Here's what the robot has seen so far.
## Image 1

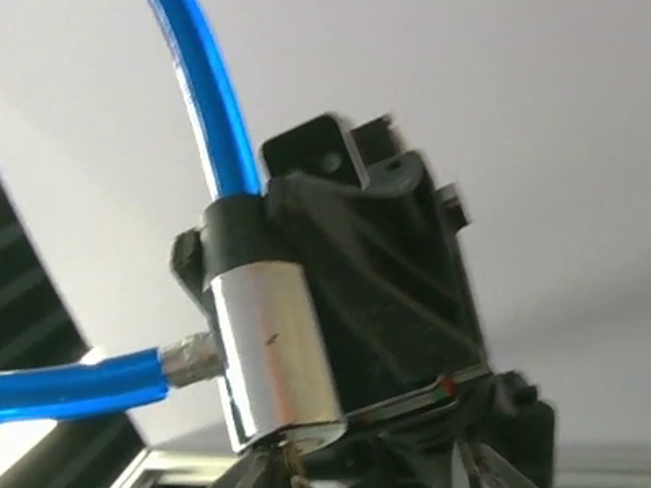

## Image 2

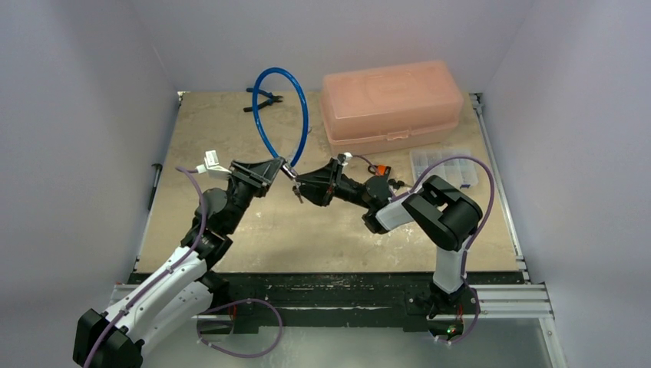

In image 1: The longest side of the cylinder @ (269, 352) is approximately 1.4 inches.
